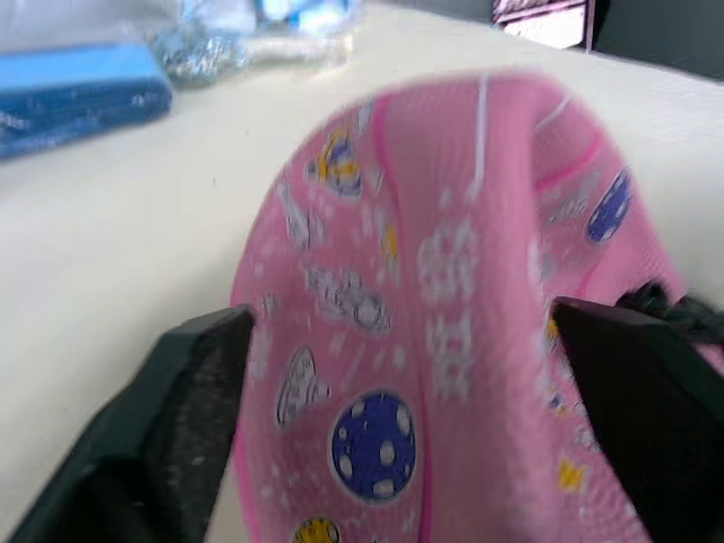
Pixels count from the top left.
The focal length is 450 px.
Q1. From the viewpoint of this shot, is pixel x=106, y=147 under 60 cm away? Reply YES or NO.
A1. YES.

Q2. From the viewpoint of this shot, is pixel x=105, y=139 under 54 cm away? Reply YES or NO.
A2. YES.

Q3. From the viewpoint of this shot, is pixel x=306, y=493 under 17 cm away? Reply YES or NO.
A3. YES.

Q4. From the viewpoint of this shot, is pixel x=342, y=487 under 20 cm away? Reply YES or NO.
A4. YES.

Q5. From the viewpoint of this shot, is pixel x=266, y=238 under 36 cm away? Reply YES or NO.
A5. YES.

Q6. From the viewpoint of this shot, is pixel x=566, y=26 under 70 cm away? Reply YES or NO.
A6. NO.

